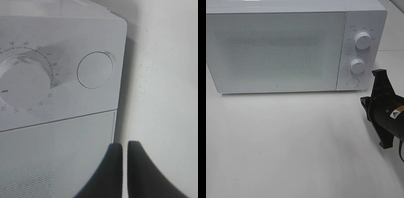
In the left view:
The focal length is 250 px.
Query: Camera-to-round button near (95, 70) range?
[A] 45.4 cm
[B] 21.8 cm
[C] 10.5 cm
Result: [B] 21.8 cm
Query: Not the pixel distance, the real one: how far is the round button near (95, 70) from point (142, 139)?
[A] 7.8 cm
[B] 0.8 cm
[C] 1.7 cm
[D] 3.7 cm
Result: [A] 7.8 cm
Query: What depth would a depth sensor at the camera report for point (74, 110)?
[A] 5.3 cm
[B] 14.1 cm
[C] 8.6 cm
[D] 22.9 cm
Result: [D] 22.9 cm
Query: Find the distance between point (135, 185) and the camera.
[A] 3.7 cm
[B] 2.5 cm
[C] 5.5 cm
[D] 8.1 cm
Result: [D] 8.1 cm
Query: what depth is point (23, 192) at
[A] 43.1 cm
[B] 25.2 cm
Result: [B] 25.2 cm
Query: the depth at point (84, 99)?
[A] 22.8 cm
[B] 6.9 cm
[C] 41.4 cm
[D] 12.5 cm
Result: [A] 22.8 cm
Query: What's the distance from my viewpoint to point (190, 34)?
[A] 10.5 cm
[B] 17.0 cm
Result: [B] 17.0 cm
